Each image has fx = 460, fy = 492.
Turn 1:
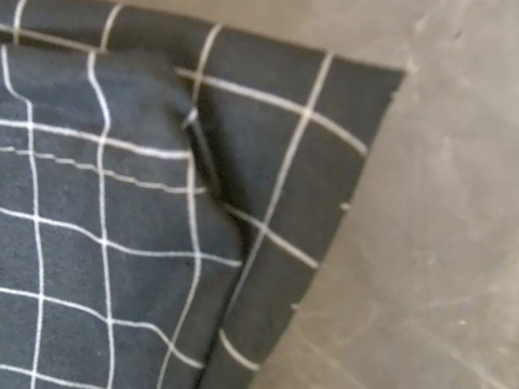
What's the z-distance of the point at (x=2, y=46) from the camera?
8 cm.
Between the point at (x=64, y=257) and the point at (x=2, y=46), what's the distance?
4 cm.
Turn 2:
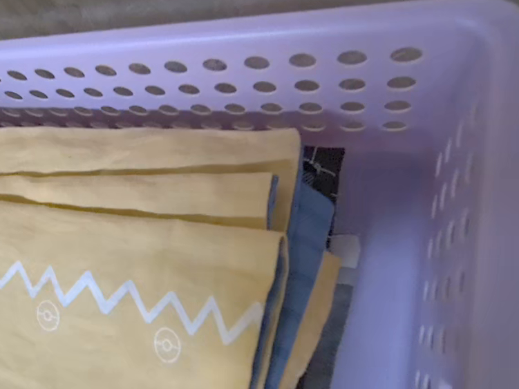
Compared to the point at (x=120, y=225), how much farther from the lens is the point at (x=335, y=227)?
4 cm.
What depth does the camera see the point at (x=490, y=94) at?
14 cm.
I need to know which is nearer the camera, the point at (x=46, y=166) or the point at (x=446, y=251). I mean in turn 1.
The point at (x=46, y=166).
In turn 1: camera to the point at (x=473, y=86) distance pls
12 cm.
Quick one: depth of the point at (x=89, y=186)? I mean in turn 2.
18 cm.
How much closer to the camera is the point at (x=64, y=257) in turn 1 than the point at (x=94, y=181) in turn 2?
9 cm.
